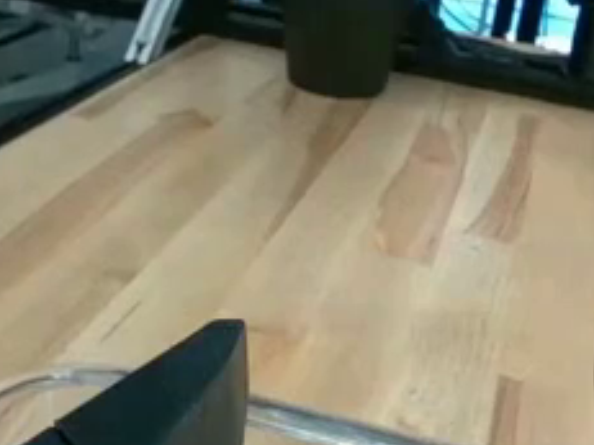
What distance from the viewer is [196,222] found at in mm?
468

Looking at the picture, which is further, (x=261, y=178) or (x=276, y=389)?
(x=261, y=178)

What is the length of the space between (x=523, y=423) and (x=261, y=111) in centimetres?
34.9

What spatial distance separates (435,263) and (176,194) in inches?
6.12

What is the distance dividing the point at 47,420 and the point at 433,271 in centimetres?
20.9

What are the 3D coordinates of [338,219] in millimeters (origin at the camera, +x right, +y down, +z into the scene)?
(25, -2, 483)

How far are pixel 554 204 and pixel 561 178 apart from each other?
44mm

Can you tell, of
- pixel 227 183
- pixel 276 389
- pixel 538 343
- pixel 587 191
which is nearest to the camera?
pixel 276 389

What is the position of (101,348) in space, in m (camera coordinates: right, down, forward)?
(-0.081, 0.053, 0.363)

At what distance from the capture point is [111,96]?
62.7 centimetres

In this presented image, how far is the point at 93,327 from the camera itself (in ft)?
1.227

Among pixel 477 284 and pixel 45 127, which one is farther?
pixel 45 127

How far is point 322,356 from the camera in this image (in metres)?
0.369

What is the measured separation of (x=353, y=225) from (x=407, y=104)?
0.733 ft

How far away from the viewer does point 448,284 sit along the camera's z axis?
0.432 metres

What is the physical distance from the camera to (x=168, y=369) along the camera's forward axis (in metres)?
0.091

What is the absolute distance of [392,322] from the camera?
39.6 centimetres

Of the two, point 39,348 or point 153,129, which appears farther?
point 153,129

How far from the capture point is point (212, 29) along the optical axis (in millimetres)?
784

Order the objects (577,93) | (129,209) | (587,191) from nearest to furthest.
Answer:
(129,209) → (587,191) → (577,93)

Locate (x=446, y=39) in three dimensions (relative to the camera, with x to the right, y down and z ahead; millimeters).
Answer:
(131, -159, 726)

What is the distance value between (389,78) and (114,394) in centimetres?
66.4

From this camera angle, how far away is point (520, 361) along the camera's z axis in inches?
14.82
